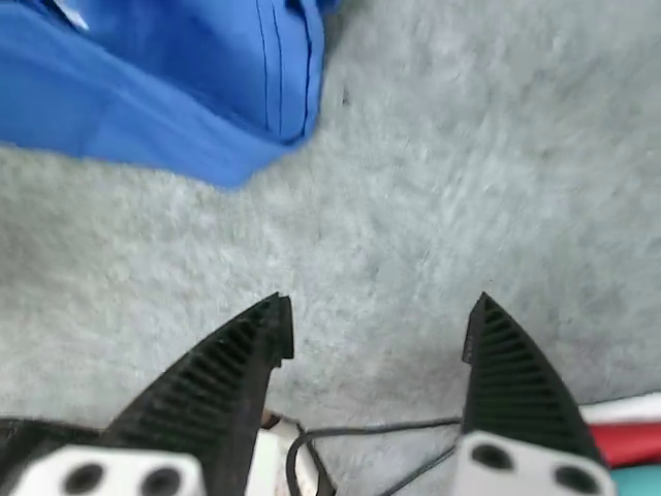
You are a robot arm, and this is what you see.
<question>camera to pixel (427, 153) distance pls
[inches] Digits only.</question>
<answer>7.7</answer>
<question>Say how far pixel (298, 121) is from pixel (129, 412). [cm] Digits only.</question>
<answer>13.1</answer>
